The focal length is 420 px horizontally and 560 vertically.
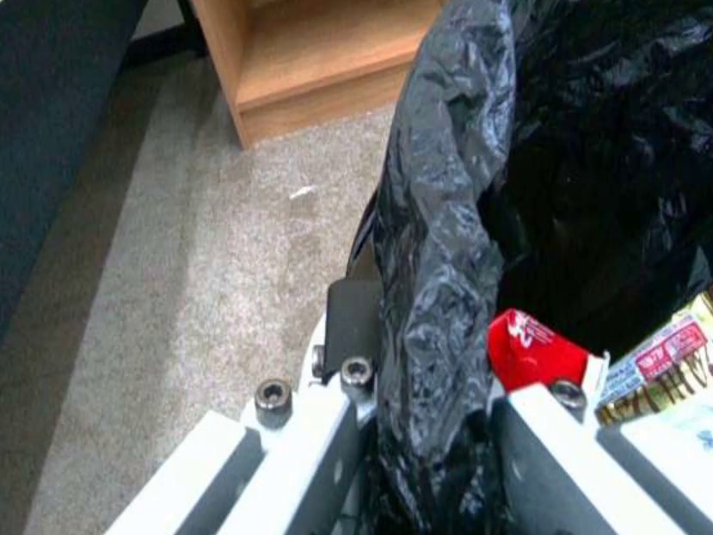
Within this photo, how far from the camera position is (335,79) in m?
0.720

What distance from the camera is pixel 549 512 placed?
0.243ft

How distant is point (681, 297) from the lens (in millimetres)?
224

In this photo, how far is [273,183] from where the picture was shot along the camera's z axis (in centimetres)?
70.9

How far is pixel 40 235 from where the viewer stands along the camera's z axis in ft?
1.319

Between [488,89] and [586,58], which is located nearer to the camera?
[488,89]

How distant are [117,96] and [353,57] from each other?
629mm

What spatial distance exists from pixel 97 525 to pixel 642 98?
56.1 centimetres

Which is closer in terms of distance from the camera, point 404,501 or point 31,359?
point 404,501

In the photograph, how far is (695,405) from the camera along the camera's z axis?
0.214 m

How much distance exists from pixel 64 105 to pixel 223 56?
283 mm

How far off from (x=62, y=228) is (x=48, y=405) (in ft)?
1.002

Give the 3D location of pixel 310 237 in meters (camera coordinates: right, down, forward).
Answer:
(-0.069, -0.033, 0.627)

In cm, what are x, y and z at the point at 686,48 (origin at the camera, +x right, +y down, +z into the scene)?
(12.8, -6.4, 16.4)

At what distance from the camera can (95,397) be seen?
549mm

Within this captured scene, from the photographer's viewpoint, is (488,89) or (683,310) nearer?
(488,89)

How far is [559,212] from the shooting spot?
225 millimetres

